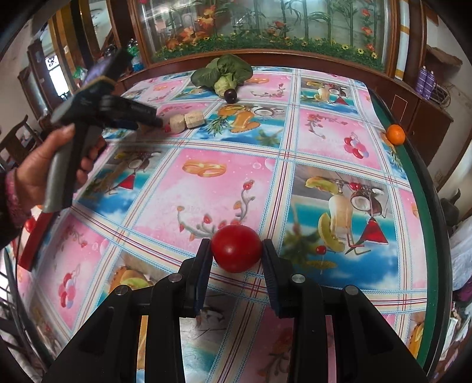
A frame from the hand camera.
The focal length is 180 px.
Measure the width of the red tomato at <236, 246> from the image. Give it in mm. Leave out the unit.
29
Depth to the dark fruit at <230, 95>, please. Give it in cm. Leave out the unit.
28.9
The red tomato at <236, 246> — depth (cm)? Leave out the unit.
9.8
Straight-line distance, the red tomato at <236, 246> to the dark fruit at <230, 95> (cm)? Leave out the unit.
28.4
